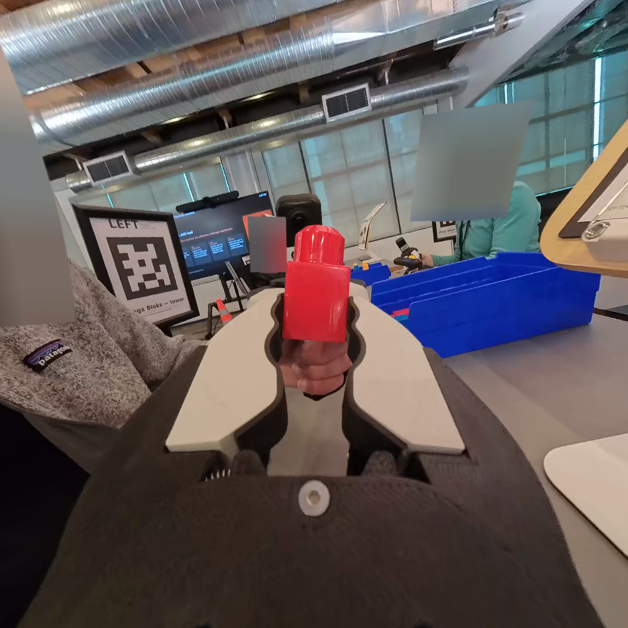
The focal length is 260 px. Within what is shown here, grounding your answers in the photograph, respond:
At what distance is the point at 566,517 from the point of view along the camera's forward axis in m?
0.175

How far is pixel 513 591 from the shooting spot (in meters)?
0.040

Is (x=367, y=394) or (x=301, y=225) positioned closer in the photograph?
(x=367, y=394)

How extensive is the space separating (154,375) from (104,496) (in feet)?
1.318

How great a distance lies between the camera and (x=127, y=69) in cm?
294.8

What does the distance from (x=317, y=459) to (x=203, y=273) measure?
4.091 m

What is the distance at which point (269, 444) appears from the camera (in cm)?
7.5

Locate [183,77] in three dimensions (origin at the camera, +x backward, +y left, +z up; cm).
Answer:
(-260.7, 129.6, 233.9)

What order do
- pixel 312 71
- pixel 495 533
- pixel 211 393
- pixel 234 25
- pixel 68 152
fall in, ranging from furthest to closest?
pixel 68 152
pixel 312 71
pixel 234 25
pixel 211 393
pixel 495 533

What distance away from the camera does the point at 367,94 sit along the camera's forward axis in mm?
3785

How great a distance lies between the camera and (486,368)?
35.2 centimetres

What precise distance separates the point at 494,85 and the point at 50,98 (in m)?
5.299

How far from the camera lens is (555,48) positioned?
136.93 inches

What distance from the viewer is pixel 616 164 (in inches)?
7.65

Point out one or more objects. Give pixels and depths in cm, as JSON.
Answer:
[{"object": "red mega block", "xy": [316, 299], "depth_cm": 12.8}]

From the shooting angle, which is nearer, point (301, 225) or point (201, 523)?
point (201, 523)

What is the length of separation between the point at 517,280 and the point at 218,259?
398.8 cm

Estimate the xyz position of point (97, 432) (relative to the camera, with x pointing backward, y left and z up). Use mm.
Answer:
(-247, 203, -111)
